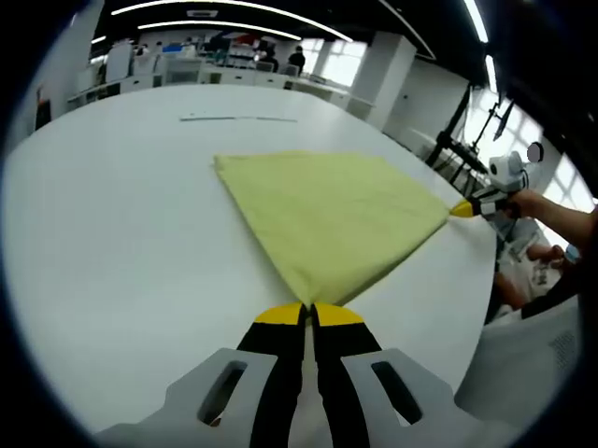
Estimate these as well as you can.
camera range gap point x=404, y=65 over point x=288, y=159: 2.790 m
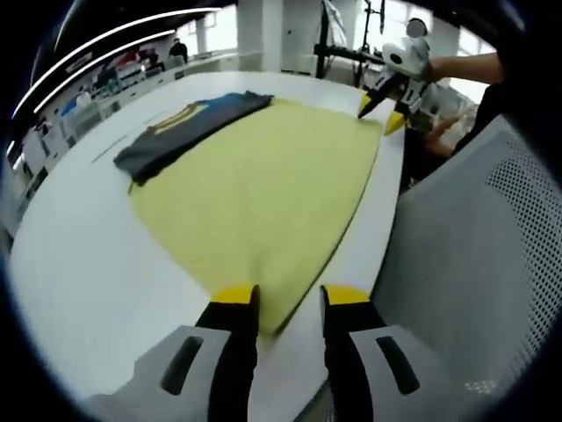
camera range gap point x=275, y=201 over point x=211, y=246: 0.035 m
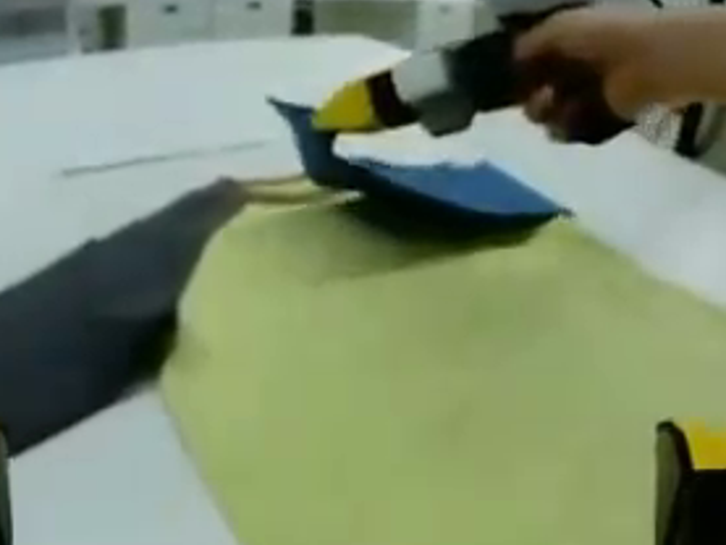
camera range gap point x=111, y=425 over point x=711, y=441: 0.148 m
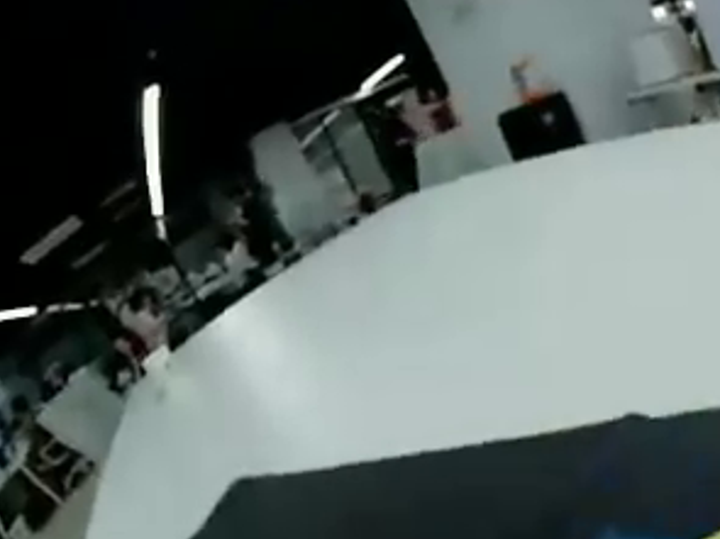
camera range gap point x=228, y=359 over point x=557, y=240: 0.401 m
